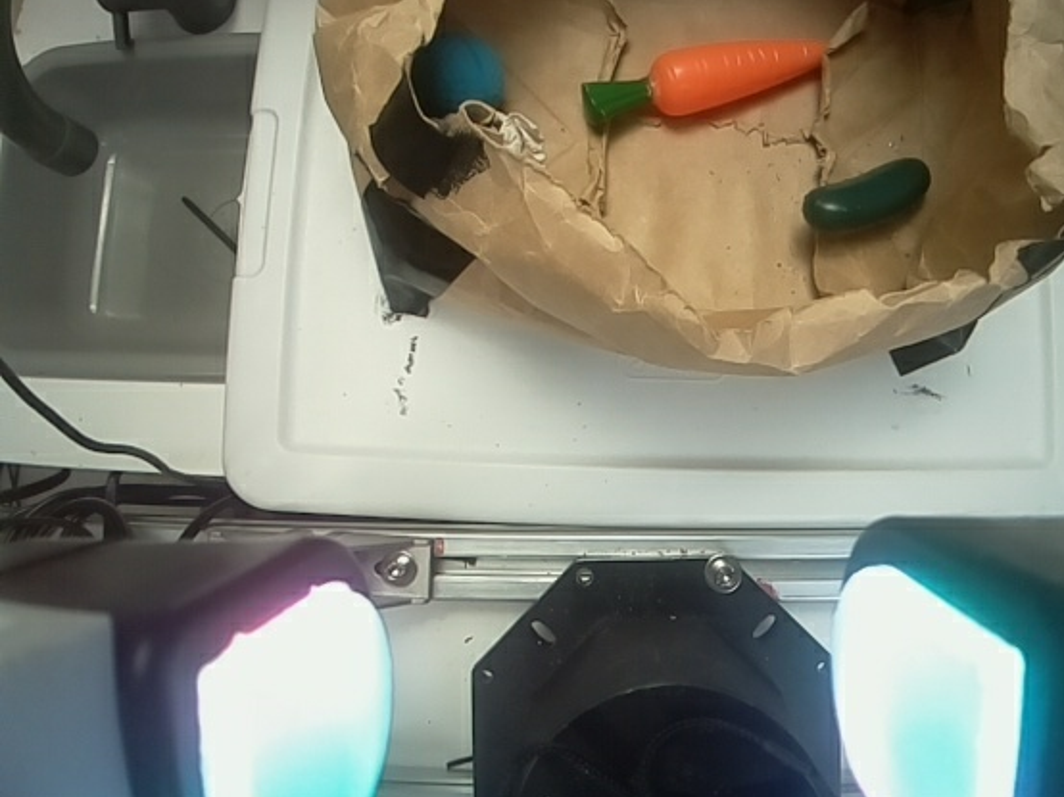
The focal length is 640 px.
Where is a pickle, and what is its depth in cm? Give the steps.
Pixel: (869, 196)
Edges: (860, 176), (879, 228)
Span in the image = √((879 − 860)² + (228 − 176)²) = 55 px
Physical span ≈ 2.3 cm
Distance from the camera = focal length × physical span / span in the image = 640 × 2.3 / 55 = 26.8 cm
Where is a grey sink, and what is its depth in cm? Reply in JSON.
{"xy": [116, 252], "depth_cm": 34.7}
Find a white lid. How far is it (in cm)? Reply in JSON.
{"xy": [634, 423], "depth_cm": 27.6}
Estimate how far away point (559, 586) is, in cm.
26.0
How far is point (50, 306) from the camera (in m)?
0.33
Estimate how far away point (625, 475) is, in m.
0.27
